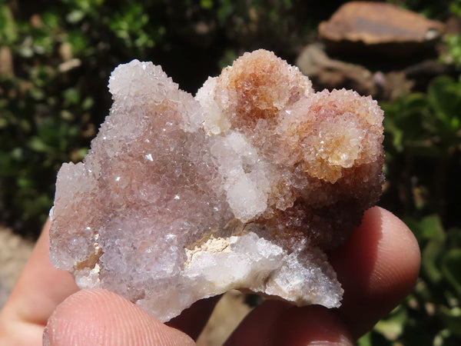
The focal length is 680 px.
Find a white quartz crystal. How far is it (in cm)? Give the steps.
Pixel: (218, 186)
Edge pixels: (52, 227), (379, 147)
Apparent size = sqrt((379 - 52)^2 + (227 - 147)^2) = 337 px
Real size ≈ 5.0 cm
Distance = focal length * real size / apparent size = 680 * 5.0 / 337 = 10.1 cm
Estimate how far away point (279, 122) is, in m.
0.10
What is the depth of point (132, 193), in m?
0.10
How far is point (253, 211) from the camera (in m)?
0.10
